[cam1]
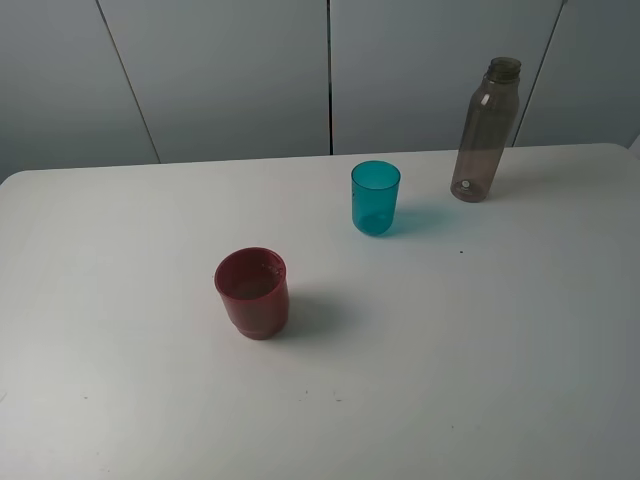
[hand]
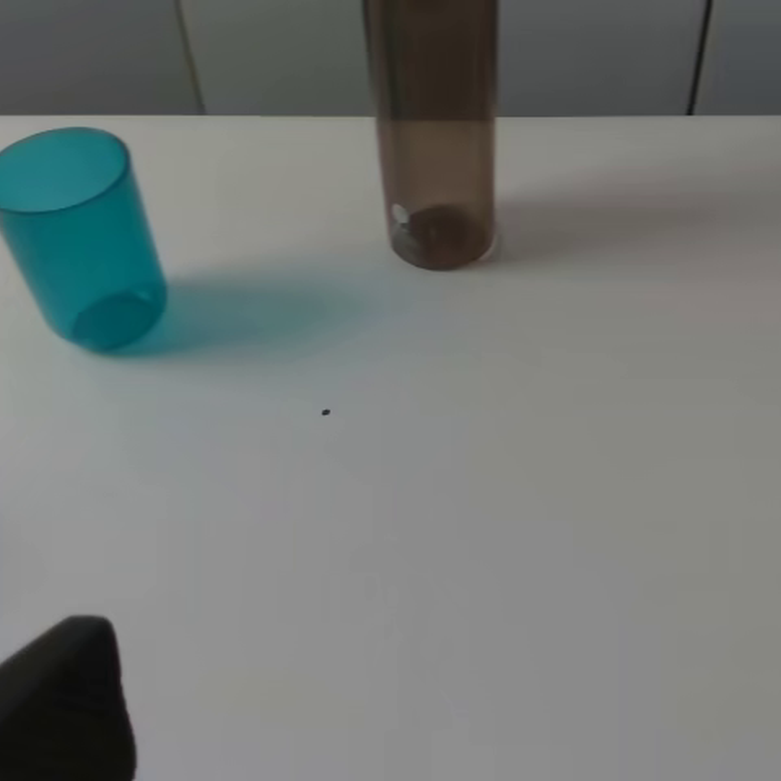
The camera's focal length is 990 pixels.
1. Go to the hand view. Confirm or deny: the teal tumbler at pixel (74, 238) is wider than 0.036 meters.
Yes
